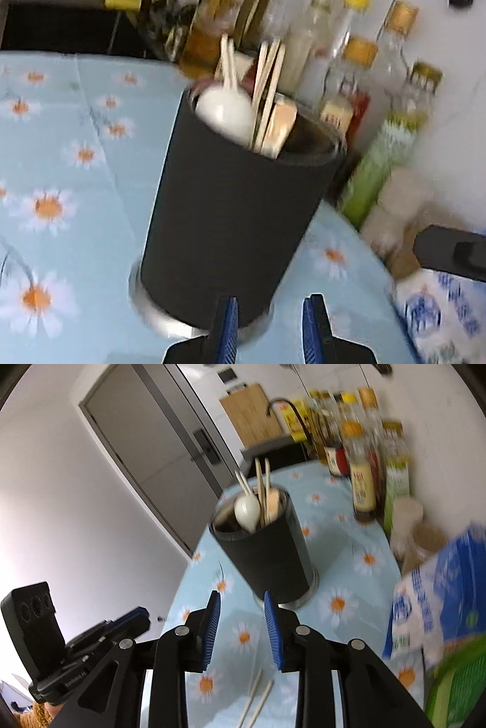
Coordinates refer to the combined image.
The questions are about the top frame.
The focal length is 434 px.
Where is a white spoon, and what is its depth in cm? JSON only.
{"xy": [225, 112], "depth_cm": 28.2}
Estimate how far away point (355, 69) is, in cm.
44.1
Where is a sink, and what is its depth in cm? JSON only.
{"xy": [75, 28], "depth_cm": 95.6}
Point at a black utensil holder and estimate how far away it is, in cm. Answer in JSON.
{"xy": [233, 217], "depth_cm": 24.6}
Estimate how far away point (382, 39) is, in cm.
46.7
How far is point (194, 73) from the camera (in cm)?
72.7
